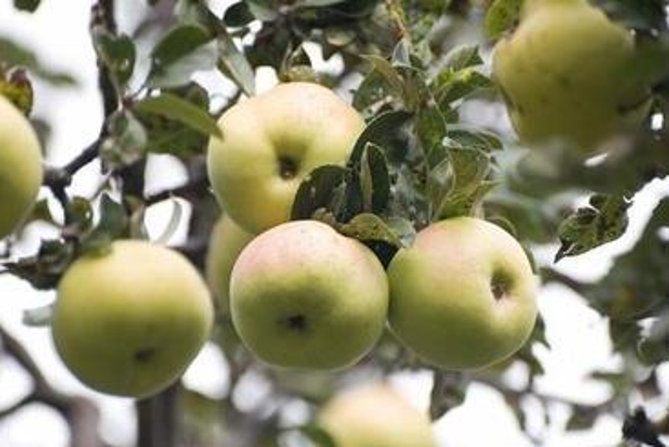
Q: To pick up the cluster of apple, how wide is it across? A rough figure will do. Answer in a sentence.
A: It measures about 6 in.
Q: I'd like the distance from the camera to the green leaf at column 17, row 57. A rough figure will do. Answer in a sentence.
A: Its depth is about 55 in.
